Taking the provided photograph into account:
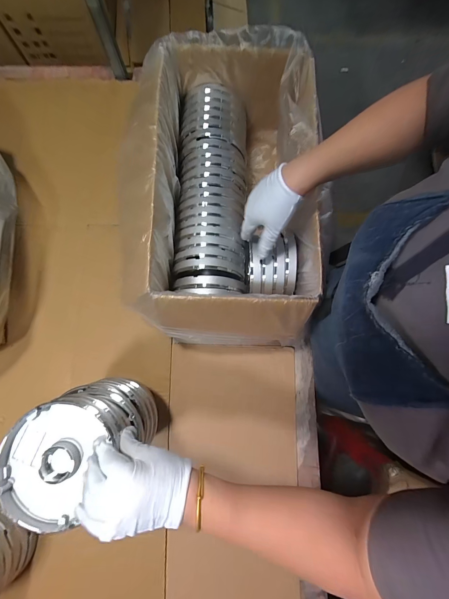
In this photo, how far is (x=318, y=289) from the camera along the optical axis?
39.5 centimetres

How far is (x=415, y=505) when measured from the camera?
9.50 inches

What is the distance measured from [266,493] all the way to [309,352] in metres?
0.322

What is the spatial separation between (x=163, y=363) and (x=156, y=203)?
31.6 centimetres

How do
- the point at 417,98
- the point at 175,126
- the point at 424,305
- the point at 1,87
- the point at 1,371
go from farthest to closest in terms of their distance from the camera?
the point at 1,87 → the point at 1,371 → the point at 175,126 → the point at 417,98 → the point at 424,305

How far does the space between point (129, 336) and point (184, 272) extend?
19.2 cm

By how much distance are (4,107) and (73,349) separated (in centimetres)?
58.0

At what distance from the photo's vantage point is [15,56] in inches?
28.06

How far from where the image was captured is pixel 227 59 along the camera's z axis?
0.457 m

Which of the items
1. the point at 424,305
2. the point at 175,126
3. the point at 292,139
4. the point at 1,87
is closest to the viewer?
the point at 424,305

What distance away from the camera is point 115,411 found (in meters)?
0.360

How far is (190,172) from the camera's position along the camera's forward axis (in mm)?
510

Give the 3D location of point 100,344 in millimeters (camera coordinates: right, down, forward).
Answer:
(-302, 109, 657)

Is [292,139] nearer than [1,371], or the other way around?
[292,139]

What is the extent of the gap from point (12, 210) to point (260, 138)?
1.697 ft

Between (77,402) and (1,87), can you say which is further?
(1,87)

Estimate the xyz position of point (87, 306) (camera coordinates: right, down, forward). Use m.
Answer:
(-0.328, 0.016, 0.651)

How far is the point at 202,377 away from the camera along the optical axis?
565mm

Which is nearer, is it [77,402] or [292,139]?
[77,402]

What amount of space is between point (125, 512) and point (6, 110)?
840mm

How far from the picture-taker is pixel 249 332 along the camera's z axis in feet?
1.501

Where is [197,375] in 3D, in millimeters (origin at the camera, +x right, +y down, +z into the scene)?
(-57, 160, 565)

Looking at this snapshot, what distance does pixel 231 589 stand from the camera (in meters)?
0.509
